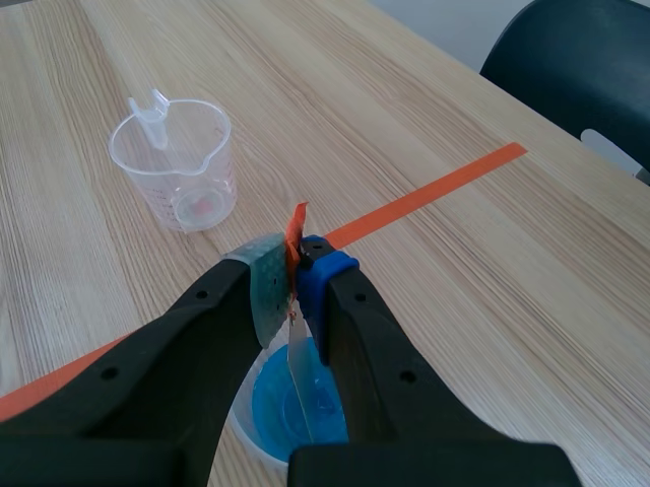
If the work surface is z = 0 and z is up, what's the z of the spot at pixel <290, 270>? approximately 184 mm
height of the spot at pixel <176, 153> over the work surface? approximately 42 mm
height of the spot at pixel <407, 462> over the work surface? approximately 241 mm
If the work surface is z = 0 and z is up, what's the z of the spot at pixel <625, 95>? approximately 19 mm
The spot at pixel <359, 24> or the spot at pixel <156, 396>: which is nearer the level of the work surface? the spot at pixel <359, 24>
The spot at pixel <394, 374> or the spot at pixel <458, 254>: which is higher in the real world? the spot at pixel <394, 374>
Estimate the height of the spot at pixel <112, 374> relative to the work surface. approximately 225 mm
